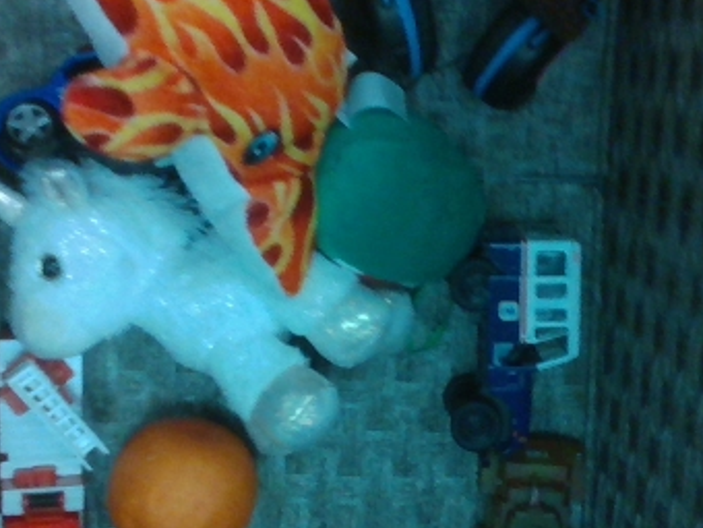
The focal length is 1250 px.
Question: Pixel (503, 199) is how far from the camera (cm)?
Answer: 62.9 cm

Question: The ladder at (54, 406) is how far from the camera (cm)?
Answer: 63.3 cm

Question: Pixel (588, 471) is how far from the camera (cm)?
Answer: 65.5 cm

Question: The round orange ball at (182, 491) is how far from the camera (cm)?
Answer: 59.1 cm

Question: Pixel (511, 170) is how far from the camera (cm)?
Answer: 62.6 cm

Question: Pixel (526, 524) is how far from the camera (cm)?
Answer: 63.4 cm

